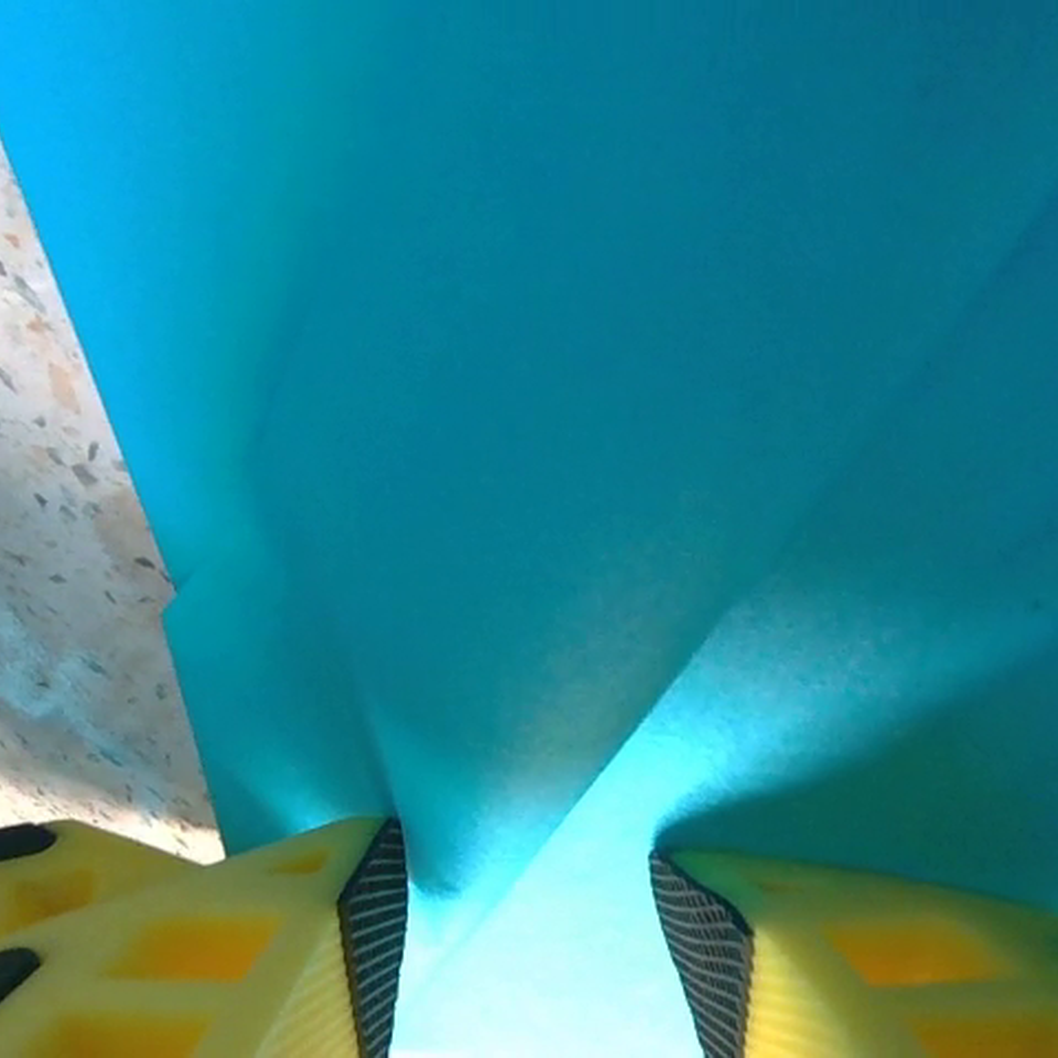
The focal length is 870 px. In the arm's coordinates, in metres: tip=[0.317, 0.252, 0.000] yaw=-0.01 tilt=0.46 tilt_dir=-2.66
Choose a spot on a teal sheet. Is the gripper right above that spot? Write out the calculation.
Teal sheet: at (677, 424)
Where the gripper would land: (550, 856)
Offset right in the image: about 0.008 m
Offset up in the image: about 0.056 m
Image right, in the arm's axes = (cos(yaw), sin(yaw)) = (cos(-0.01), sin(-0.01)) = (1.000, -0.010)
Image up, in the arm's axes = (-sin(yaw), cos(yaw)) = (0.010, 1.000)
Move = offset right * image right + offset up * image up = 0.008 * (1.000, -0.010) + 0.056 * (0.010, 1.000) = (0.009, 0.056) m
Target = tip + move = (0.317, 0.252) + (0.009, 0.056) = (0.326, 0.308) m
Distance to move = sqrt(0.009^2 + 0.056^2) = 0.057 m
Lined up (within 0.02 m)? 0.057 >= 0.02, so no
